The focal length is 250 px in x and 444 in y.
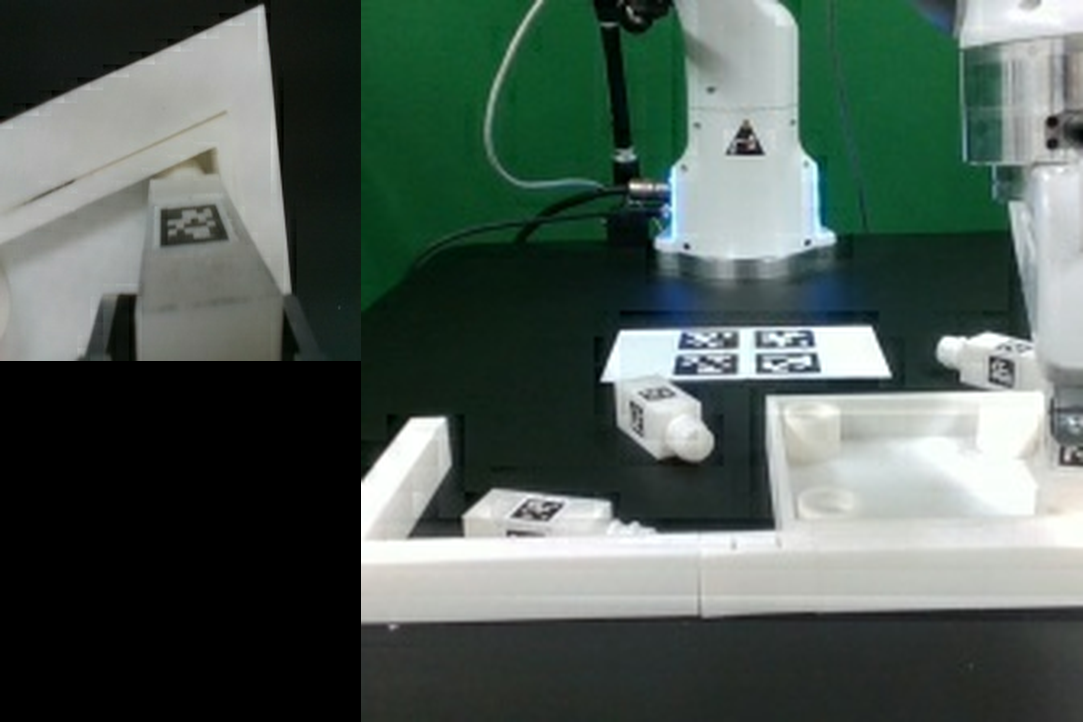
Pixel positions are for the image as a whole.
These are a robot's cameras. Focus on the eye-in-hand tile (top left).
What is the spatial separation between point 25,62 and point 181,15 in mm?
81

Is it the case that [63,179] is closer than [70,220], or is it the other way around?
[63,179]

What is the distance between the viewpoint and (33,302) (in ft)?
0.48

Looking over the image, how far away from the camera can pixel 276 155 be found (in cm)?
11.3

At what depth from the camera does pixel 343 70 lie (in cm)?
14.0

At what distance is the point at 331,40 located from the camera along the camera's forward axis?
0.14 meters

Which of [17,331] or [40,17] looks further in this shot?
[17,331]

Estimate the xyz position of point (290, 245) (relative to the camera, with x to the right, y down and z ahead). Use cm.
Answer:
(6.4, 2.3, 15.2)

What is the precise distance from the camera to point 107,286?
0.486 ft

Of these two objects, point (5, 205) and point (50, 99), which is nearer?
point (5, 205)

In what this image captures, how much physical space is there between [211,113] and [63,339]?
0.381ft

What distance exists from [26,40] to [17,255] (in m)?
0.07

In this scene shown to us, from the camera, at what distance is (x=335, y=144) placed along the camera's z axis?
145 millimetres

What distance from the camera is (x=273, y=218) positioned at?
11.7 centimetres

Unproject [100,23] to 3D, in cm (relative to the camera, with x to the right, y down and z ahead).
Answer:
(-4.2, -4.4, 12.9)

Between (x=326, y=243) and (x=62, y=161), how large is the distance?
0.15 m

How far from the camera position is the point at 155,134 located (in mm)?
110

